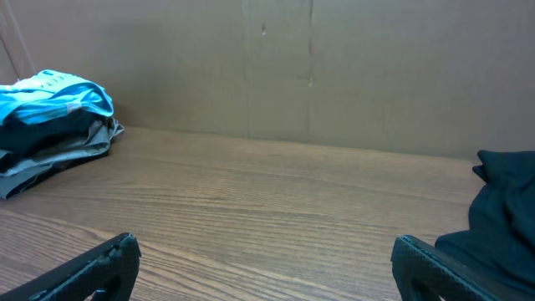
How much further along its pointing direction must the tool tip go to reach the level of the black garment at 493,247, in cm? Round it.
18
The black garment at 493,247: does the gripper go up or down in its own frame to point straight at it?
down
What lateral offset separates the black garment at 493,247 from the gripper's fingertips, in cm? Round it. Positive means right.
+27
